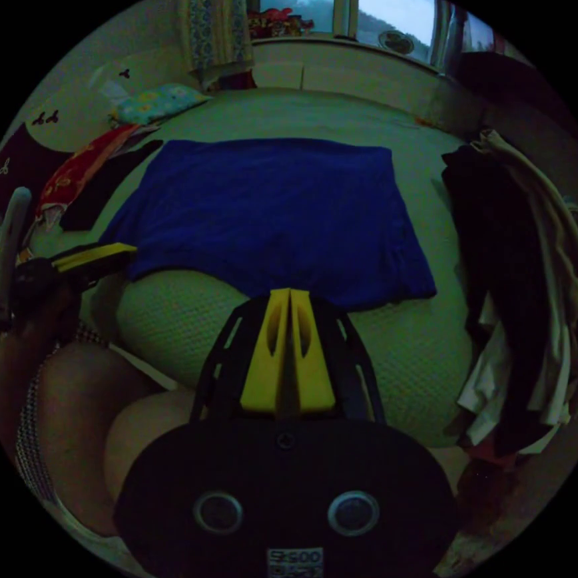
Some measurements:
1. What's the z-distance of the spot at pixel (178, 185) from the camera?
34.8 cm
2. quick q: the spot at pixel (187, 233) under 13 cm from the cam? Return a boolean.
false
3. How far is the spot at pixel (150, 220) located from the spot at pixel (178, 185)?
11.0 cm
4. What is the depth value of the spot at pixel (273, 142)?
41.2 cm
